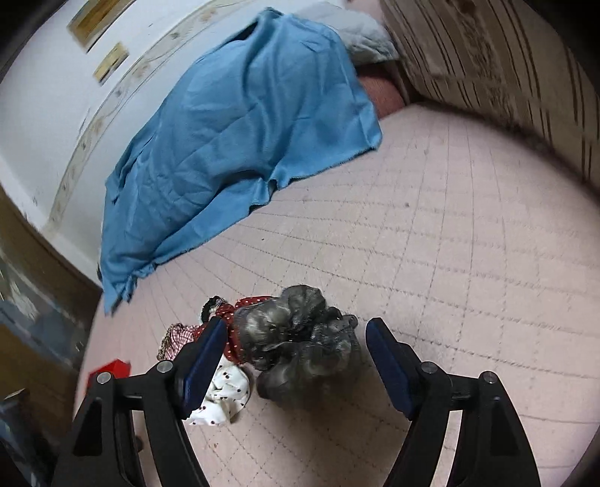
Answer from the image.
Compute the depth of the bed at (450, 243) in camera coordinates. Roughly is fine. 0.18 m
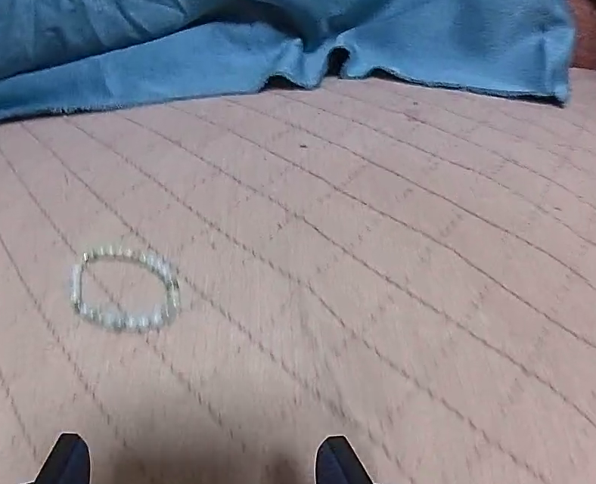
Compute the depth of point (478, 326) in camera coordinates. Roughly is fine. 0.19 m
